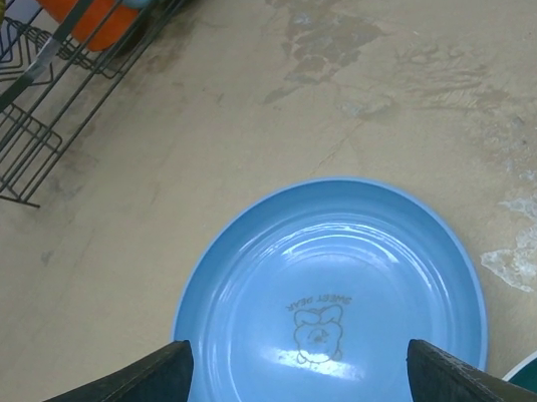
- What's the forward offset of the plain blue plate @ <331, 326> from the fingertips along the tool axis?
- 0.084 metres.
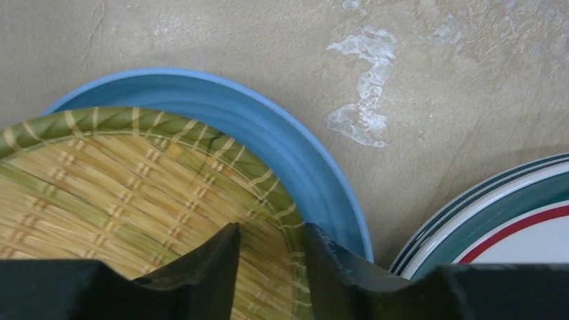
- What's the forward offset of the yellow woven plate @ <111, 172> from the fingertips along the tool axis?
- 0.008 metres.
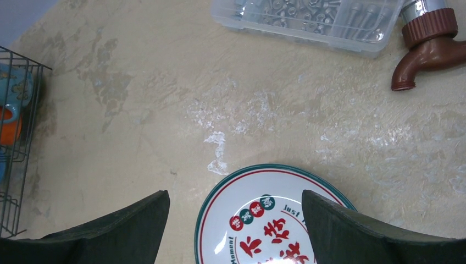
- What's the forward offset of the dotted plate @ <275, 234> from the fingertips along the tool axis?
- 0.041 metres.
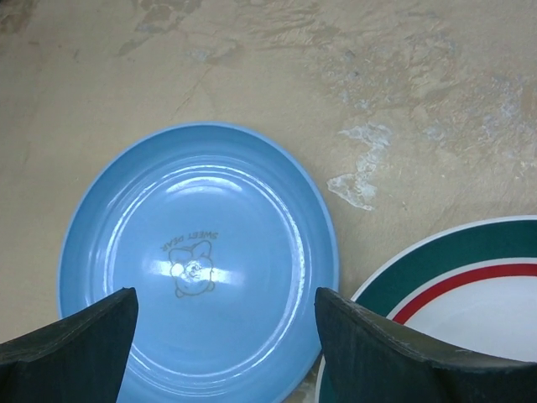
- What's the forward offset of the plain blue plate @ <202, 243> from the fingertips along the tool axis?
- 0.089 metres.
